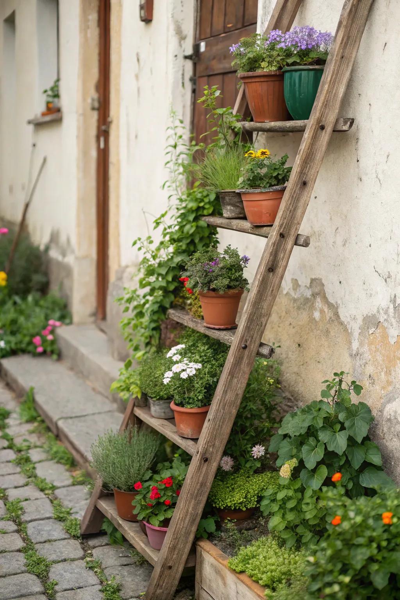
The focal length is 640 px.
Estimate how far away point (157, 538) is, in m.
2.93
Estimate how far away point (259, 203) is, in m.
2.71
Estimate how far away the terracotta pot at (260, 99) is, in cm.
286.3
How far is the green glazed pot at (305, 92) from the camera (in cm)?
269.7
